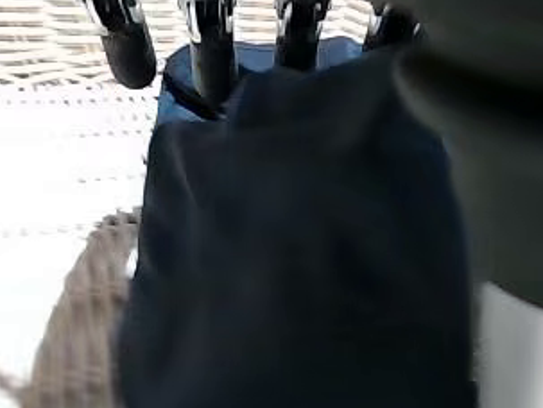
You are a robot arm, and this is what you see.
From the lens, the spot at (147, 188) is about 18.4 centimeters away.
In the depth comparison of the spot at (223, 271) and the spot at (126, 142), the closer one is the spot at (223, 271).
Taking the spot at (300, 40) as the reference, the spot at (131, 253) is farther away by 3.2 centimeters.
In this image, the depth of the spot at (439, 99) is roughly 6.5 centimeters.
In camera coordinates, the spot at (20, 374) has a depth of 17.7 centimeters.
